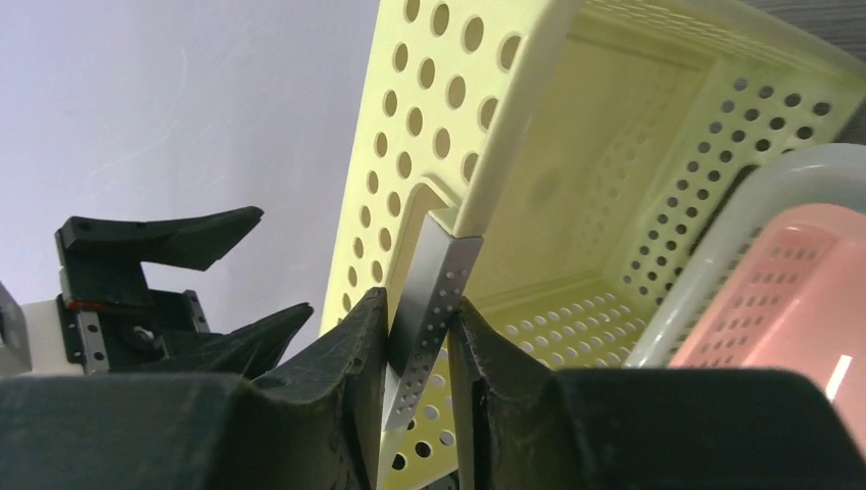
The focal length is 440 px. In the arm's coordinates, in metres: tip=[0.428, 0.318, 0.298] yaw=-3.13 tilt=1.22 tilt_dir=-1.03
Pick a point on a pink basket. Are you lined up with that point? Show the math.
Pink basket: pixel (783, 319)
Spot straight below the gripper: (667, 295)
Offset right in the image ≈ 0.036 m
Offset up in the image ≈ -0.014 m
Image right, in the arm's axes = (cos(yaw), sin(yaw)) = (cos(-3.13), sin(-3.13)) = (-1.000, -0.012)
Image up, in the arm's axes = (-sin(yaw), cos(yaw)) = (0.012, -1.000)
Move = offset right * image right + offset up * image up = 0.036 * (-1.000, -0.012) + (-0.014) * (0.012, -1.000) = (-0.036, 0.014) m
New position = tip + move = (0.428, 0.318) + (-0.036, 0.014) = (0.392, 0.332) m
Length of the move = sqrt((-0.036)^2 + 0.014^2) = 0.039 m
Lined up (within 0.02 m)? 0.039 >= 0.02, so no
